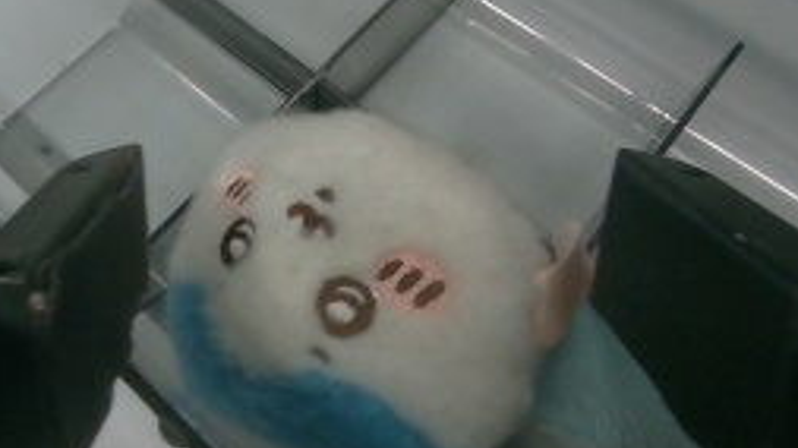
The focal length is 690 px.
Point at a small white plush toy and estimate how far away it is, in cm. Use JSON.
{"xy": [373, 298], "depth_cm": 9.1}
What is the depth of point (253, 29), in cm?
14.9
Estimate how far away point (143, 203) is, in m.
0.093
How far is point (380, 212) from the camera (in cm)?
9.5
